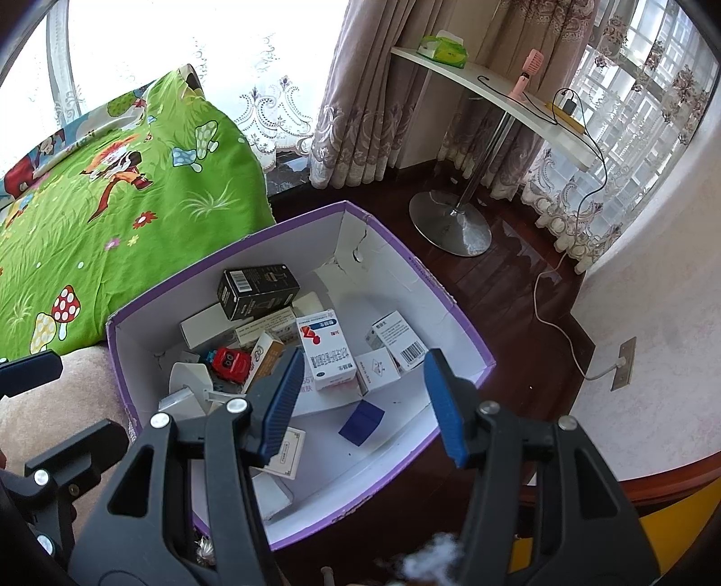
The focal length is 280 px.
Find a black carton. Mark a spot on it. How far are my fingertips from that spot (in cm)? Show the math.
Where the fingertips would meet: pixel (366, 358), depth ≈ 12.9 cm
Black carton: pixel (257, 291), depth ≈ 26.5 cm
Ahead = object depth − fingertip depth = 26.5 − 12.9 = 13.6 cm
Right of the fingertips ≈ -10.8 cm
Down from the fingertips ≈ -2.7 cm
Total distance = √(ahead² + right² + down²) = √(13.6² + (-10.8)² + (-2.7)²) = 17.6 cm
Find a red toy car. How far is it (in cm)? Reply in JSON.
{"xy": [231, 362], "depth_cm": 25.6}
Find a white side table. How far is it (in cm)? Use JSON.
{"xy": [505, 104], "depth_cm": 51.9}
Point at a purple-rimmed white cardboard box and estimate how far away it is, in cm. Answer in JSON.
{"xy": [406, 253], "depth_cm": 28.6}
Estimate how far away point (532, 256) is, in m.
1.275
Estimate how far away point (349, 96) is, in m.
0.752
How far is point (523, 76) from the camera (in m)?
0.537
